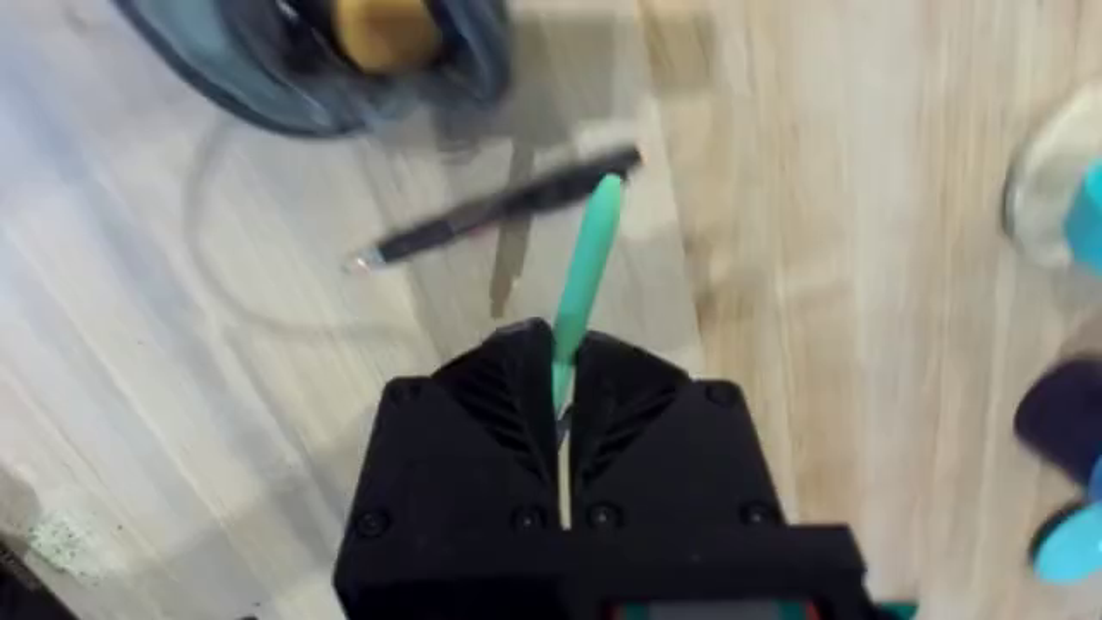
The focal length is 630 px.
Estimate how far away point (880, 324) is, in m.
0.37
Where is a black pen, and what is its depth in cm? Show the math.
Position in the image: (563, 186)
Edge pixels: (345, 265), (640, 159)
Size in the image = sqrt((640 - 345)**2 + (265 - 159)**2) = 313 px
True size ~ 14.5 cm
Distance from the camera = focal length * true size / size in the image = 630 * 14.5 / 313 = 29.2 cm
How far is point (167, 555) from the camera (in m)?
0.35
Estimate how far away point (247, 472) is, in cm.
33.3
